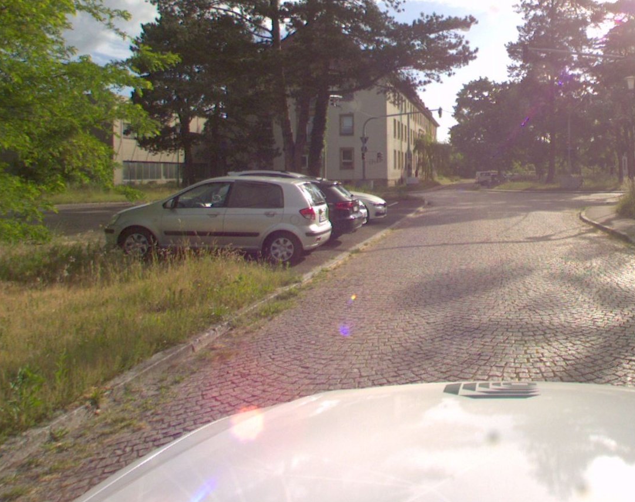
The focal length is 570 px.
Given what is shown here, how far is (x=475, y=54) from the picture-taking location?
2734cm

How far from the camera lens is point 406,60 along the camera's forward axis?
26.4 meters

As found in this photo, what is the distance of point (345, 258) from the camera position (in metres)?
11.6

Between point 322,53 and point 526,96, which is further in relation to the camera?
point 526,96

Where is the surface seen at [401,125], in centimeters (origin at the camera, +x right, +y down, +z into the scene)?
(1002, -1464, 6710)

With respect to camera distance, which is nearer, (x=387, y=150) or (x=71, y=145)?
(x=71, y=145)

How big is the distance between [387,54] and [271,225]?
18325 millimetres

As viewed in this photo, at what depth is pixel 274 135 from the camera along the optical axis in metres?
61.5

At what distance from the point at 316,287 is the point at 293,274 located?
1.76 ft

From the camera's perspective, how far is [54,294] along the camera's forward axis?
8387 millimetres

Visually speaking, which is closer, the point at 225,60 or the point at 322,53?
the point at 322,53

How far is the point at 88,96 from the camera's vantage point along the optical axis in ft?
32.8

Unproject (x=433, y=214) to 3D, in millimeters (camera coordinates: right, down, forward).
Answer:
(4604, -1335, 22376)

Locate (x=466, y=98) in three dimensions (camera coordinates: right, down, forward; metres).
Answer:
(17.86, -17.98, 65.70)

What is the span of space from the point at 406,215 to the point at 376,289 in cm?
1477

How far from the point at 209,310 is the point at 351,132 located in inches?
2256

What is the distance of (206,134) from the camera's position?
2194 inches

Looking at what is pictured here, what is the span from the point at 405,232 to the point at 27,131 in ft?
28.8

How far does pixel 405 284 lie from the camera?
8.18m

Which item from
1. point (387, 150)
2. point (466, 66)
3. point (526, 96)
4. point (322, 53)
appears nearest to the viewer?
point (322, 53)

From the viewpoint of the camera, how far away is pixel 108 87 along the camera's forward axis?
9732mm

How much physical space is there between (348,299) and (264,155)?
4968 cm

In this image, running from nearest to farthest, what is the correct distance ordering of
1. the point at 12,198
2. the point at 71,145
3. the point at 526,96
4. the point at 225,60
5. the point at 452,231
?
1. the point at 12,198
2. the point at 71,145
3. the point at 452,231
4. the point at 225,60
5. the point at 526,96
